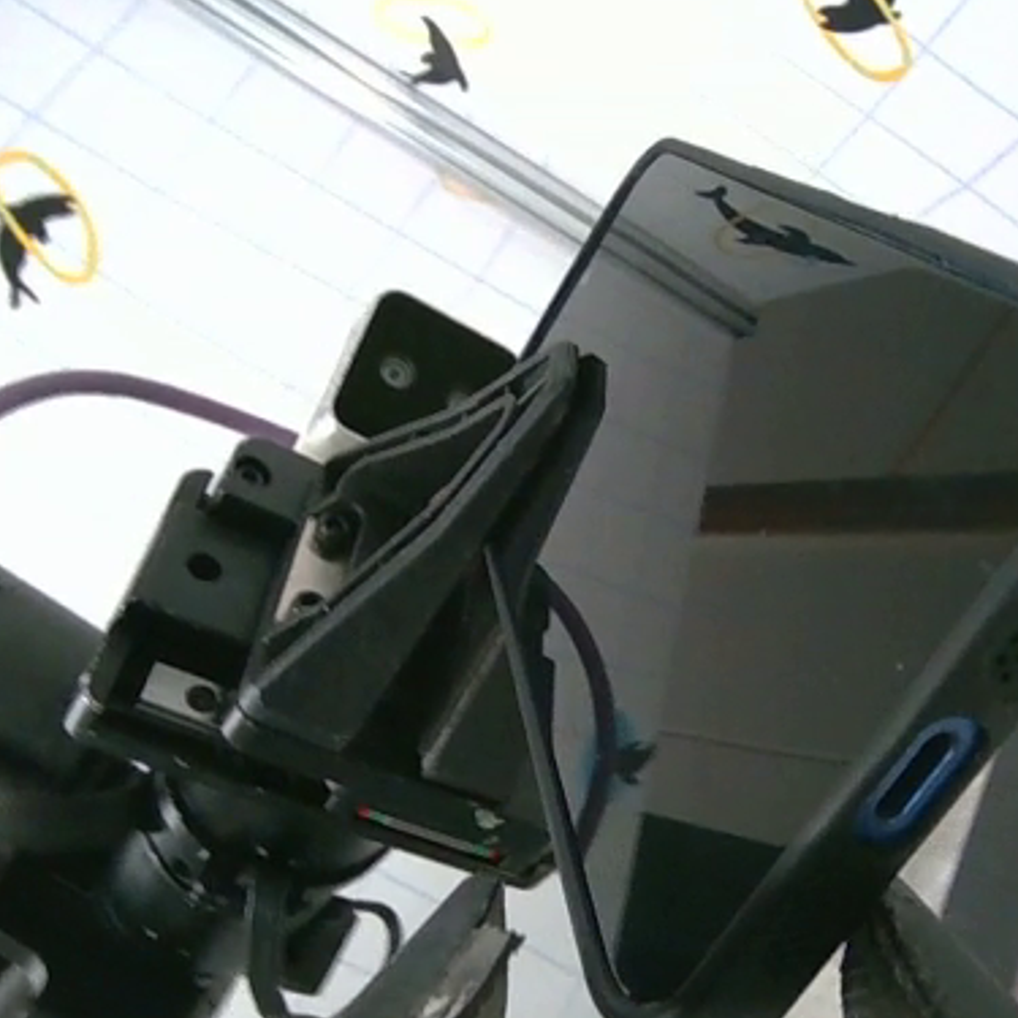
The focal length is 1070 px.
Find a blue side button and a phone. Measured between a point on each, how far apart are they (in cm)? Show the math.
Blue side button: pixel (951, 742), depth ≈ 7.8 cm
Phone: pixel (891, 457), depth ≈ 9.3 cm
Offset across the image ≈ 2.2 cm
Depth offset = 9.3 − 7.8 = 1.5 cm
Straight-line distance = √(offset across the image² + depth offset²) = √(2.2² + 1.5²) = 2.7 cm
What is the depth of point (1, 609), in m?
0.25
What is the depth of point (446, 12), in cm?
77.1
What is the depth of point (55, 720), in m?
0.24
